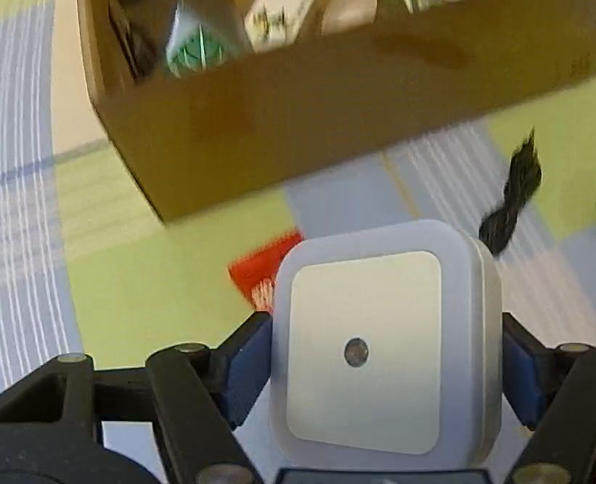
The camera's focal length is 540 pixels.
**Question:** Find the night light and give the pixel. (Use "none" if it's out of view.)
**Answer:** (385, 347)

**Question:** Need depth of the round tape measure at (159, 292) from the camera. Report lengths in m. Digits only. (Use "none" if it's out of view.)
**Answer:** none

**Question:** How far away does the spot at (41, 339) sit from the point where this was shot in m? Digits only.
**Answer:** 0.304

**Question:** Camera-to-spot at (64, 342) range in m? Digits only.
**Answer:** 0.303

